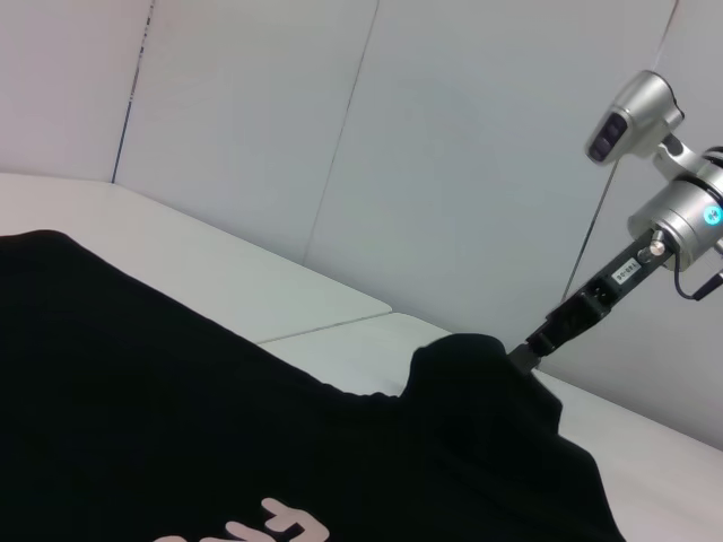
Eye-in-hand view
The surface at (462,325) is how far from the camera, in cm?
about 89.0 centimetres
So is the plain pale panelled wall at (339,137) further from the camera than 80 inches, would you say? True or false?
false
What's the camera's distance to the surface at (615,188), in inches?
about 31.4 inches
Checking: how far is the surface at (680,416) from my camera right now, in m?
about 0.790 metres
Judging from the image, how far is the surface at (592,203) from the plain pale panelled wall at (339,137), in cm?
about 34.4 centimetres
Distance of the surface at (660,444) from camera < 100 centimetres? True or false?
true
